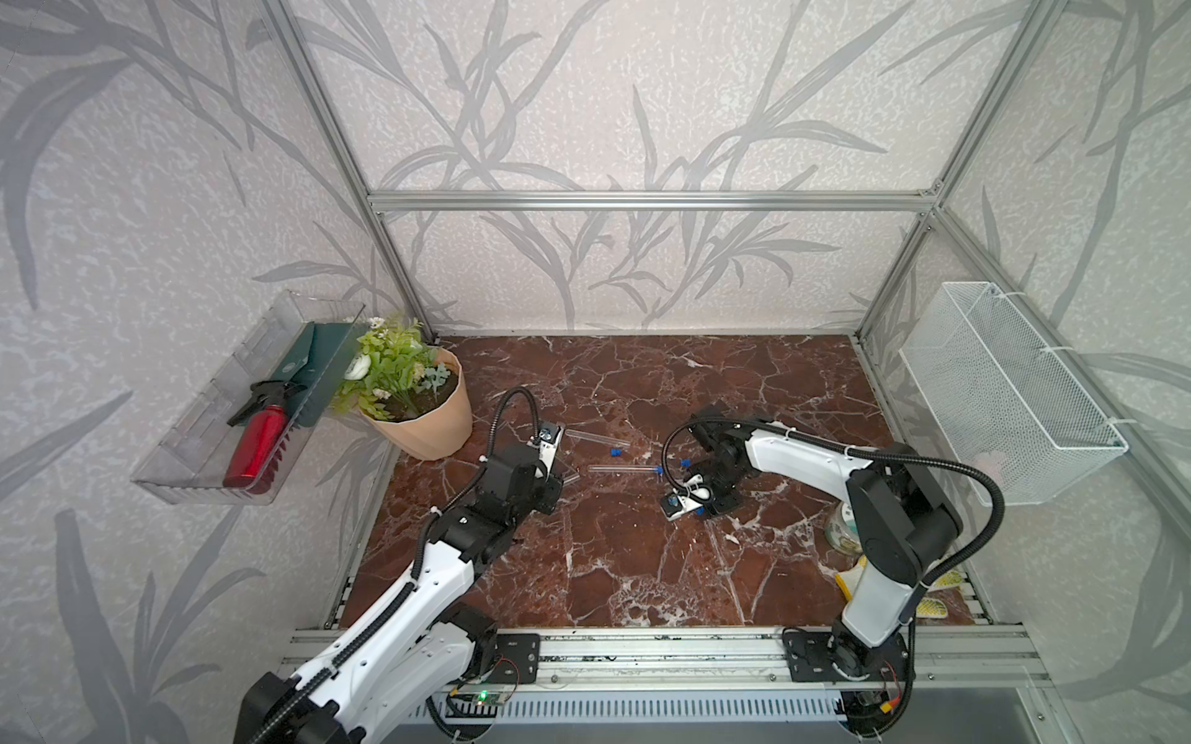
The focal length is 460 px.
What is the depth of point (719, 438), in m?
0.710
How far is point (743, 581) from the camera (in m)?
0.831
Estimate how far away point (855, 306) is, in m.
1.211
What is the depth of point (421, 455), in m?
0.961
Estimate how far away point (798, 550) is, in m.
0.871
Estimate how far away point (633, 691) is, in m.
0.732
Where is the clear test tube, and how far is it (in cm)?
(604, 469), 97.2 cm
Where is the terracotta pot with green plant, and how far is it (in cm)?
(415, 395), 95.3 cm
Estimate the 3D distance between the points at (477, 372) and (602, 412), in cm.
34.2
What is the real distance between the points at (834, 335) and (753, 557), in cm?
67.8
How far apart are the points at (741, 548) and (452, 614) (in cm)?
51.6
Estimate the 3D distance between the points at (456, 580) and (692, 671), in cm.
44.4
